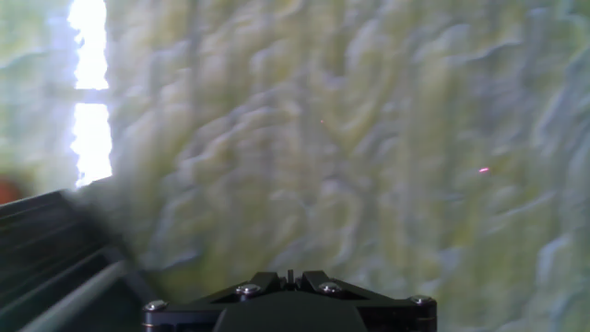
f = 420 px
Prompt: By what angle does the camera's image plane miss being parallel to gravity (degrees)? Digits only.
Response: 84

